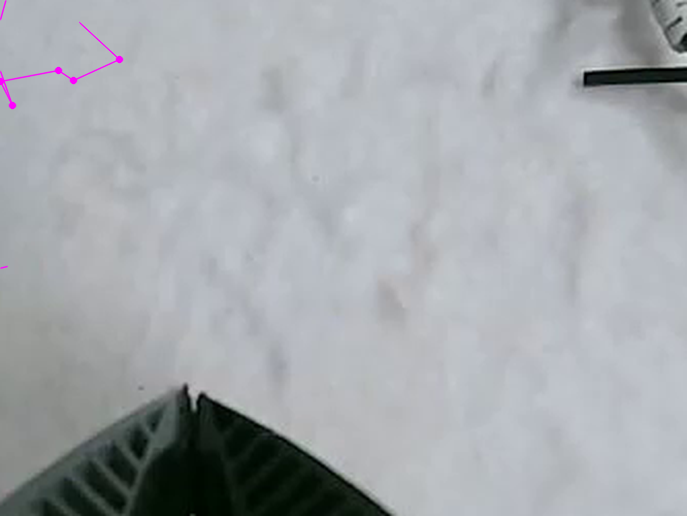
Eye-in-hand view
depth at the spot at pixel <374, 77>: 20.0cm
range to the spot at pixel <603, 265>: 18.4cm
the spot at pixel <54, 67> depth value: 20.6cm
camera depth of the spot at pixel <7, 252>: 19.2cm
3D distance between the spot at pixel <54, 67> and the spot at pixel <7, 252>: 4.5cm
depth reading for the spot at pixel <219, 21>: 20.7cm
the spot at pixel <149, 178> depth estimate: 19.5cm
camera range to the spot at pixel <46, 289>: 18.8cm
